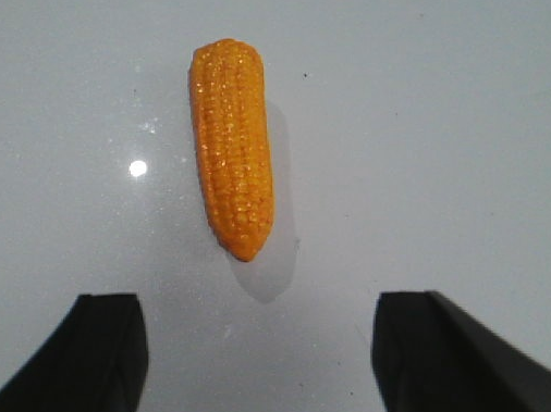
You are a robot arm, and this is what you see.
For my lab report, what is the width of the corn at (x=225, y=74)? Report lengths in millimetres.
38

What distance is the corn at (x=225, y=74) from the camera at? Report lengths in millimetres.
301

